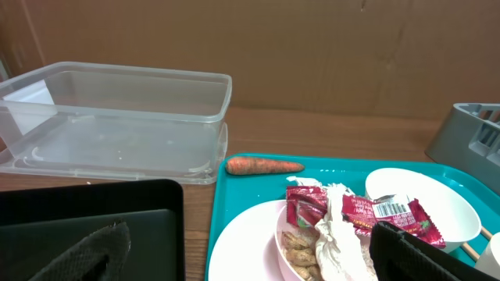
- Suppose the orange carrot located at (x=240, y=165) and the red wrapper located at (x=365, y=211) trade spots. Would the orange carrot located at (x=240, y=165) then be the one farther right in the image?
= yes
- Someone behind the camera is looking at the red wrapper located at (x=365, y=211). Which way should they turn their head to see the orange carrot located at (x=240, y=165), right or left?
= left
